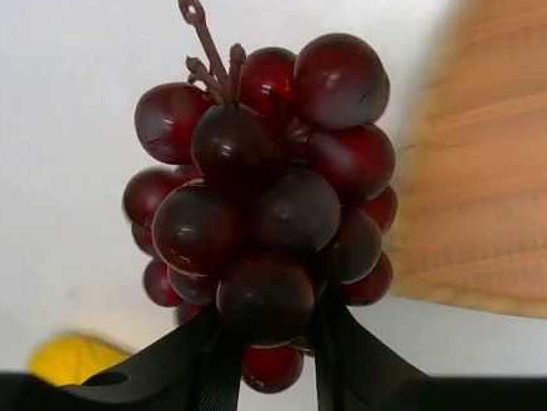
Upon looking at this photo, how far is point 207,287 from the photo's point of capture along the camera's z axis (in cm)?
12.1

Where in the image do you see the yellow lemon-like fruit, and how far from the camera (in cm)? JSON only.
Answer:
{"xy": [76, 357], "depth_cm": 31.8}

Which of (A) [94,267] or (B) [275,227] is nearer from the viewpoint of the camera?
(B) [275,227]

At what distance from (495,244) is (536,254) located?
0.022 meters

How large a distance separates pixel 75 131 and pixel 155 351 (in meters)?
0.246

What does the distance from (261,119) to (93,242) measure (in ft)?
0.777

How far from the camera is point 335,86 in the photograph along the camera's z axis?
11.5 centimetres

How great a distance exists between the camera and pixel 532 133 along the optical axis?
0.774ft

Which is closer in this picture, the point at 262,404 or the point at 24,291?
the point at 262,404

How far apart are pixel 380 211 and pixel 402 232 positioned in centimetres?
11.1

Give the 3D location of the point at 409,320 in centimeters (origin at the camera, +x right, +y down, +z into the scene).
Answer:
(8.1, 6.8, 28.4)

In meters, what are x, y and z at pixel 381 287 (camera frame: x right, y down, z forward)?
(0.032, 0.024, 0.141)

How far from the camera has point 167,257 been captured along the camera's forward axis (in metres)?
0.114

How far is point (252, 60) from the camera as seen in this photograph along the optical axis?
128mm

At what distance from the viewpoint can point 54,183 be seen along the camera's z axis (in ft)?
1.037

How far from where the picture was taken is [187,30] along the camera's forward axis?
0.895 feet

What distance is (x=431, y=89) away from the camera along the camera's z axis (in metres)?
0.224

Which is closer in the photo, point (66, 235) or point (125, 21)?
point (125, 21)
